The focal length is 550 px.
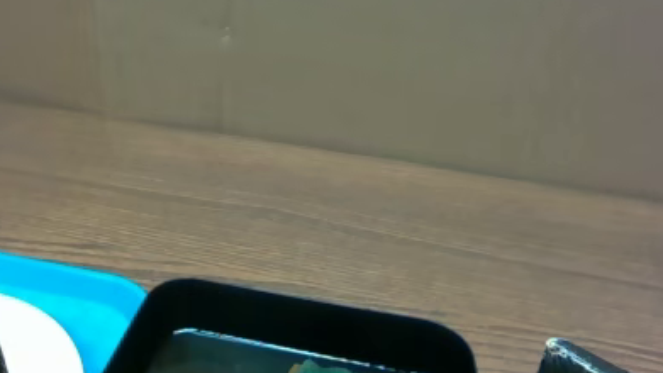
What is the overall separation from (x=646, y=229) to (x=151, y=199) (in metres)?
0.470

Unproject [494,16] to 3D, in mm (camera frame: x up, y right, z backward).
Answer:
(166, 156, -548)

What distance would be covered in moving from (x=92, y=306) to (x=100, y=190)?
0.545 ft

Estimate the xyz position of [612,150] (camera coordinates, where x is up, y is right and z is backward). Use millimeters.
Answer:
(39, 289, -603)

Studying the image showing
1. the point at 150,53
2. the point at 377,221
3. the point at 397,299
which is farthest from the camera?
the point at 150,53

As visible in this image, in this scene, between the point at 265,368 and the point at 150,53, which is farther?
the point at 150,53

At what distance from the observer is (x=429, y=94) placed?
593 mm

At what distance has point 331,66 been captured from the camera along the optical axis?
588mm

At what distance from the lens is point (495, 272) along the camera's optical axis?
460 millimetres

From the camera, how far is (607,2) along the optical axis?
1.750ft

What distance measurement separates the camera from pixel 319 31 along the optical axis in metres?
0.571

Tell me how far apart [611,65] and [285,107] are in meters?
0.328

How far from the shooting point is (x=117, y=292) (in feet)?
1.158

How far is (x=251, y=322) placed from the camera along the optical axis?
33.7 centimetres

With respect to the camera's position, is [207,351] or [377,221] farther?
[377,221]

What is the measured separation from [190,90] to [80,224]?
0.235 m

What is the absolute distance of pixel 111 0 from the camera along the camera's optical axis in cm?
57.4

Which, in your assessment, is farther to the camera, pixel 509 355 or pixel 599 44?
pixel 599 44

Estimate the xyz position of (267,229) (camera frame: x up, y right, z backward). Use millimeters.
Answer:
(-37, -56, -469)

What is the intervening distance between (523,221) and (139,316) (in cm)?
37.9

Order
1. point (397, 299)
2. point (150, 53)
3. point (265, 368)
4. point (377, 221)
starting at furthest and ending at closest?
point (150, 53), point (377, 221), point (397, 299), point (265, 368)

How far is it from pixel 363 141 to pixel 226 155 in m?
0.155

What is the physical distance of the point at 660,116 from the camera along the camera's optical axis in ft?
1.906
